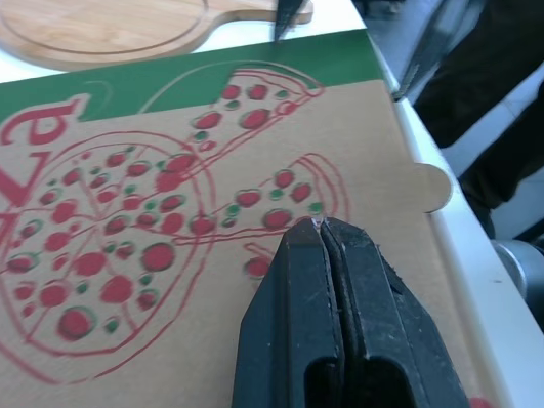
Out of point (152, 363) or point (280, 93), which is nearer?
point (152, 363)

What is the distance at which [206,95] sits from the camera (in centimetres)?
17.2

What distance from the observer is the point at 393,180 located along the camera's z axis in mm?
121

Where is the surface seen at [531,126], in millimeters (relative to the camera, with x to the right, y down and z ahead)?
(572, -171, 864)

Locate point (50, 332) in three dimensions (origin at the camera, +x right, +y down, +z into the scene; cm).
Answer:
(-6.1, 3.5, 11.4)

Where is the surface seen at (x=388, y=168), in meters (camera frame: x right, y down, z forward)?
(0.036, -0.011, 0.125)

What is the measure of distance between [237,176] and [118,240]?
0.141 feet

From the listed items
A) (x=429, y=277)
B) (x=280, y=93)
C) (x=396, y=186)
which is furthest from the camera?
(x=280, y=93)

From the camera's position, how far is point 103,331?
110 mm

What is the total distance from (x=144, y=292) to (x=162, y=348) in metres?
0.018

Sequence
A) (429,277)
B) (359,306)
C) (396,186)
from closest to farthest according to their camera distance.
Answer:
(359,306)
(429,277)
(396,186)

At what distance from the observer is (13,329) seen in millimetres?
117

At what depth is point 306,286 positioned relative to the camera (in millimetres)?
68

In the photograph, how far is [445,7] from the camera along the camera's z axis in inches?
6.25

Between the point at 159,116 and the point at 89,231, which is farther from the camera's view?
the point at 159,116

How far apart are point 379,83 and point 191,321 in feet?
0.360

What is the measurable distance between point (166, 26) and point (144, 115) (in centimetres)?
22.2

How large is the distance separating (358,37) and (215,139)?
8.2cm

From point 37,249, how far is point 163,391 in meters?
0.071

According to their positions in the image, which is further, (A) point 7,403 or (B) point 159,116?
(B) point 159,116

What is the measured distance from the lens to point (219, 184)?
137 millimetres

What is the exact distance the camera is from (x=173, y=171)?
0.145 meters

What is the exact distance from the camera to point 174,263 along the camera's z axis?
4.70 inches
